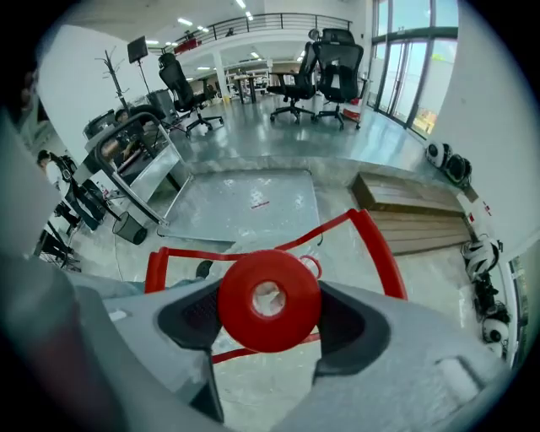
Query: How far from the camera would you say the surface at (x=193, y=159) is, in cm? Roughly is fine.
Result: ~94 centimetres.
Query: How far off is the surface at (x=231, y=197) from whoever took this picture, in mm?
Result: ~785 millimetres.
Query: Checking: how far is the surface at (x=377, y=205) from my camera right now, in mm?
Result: ~735 millimetres.
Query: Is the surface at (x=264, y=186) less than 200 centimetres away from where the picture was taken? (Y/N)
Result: Y.
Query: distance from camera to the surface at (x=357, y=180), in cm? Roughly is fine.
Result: ~93 centimetres.
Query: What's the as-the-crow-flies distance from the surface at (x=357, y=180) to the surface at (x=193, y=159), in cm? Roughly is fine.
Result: ~140 centimetres.
